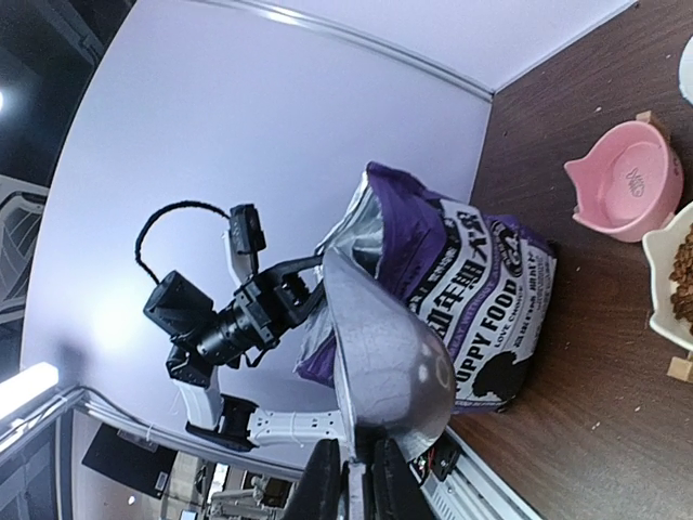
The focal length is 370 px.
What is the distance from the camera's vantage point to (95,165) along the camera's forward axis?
0.664 metres

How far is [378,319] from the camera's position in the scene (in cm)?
10.3

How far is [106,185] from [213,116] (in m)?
0.284

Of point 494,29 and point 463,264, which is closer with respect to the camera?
point 463,264

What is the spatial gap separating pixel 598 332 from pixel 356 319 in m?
0.366

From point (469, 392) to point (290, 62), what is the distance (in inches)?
29.35

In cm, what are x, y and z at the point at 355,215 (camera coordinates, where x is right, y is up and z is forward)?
(0.3, 3.8, 32.6)

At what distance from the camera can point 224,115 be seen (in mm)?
718

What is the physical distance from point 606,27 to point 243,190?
744mm

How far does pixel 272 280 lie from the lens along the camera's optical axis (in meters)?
0.371

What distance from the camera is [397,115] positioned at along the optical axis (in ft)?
2.591

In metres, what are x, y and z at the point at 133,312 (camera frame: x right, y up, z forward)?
(-0.469, -0.118, 0.690)

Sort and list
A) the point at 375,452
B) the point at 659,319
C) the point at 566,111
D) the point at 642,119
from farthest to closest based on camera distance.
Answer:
1. the point at 566,111
2. the point at 642,119
3. the point at 659,319
4. the point at 375,452

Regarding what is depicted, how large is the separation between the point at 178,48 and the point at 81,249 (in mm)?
507

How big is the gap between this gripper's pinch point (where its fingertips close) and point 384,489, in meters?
0.029

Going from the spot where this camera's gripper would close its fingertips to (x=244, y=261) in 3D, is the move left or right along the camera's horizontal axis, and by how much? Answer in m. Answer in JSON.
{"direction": "left", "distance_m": 0.120}

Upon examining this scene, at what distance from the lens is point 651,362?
258mm

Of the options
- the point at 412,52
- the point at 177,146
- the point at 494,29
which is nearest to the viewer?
the point at 494,29

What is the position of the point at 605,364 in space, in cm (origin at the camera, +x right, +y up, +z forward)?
(26.8, -11.3, 31.3)

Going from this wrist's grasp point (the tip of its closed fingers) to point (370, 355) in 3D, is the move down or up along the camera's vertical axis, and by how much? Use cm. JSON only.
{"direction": "up", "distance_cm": 2.8}

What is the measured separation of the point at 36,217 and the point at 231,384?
2.228m

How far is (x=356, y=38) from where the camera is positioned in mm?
756

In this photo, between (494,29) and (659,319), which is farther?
(494,29)

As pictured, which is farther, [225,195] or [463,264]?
[225,195]

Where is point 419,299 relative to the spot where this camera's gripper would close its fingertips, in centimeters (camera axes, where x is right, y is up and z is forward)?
(5.7, 1.8, 22.3)

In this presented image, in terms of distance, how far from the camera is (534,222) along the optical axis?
1.706 feet

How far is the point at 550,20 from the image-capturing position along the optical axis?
49.5 cm
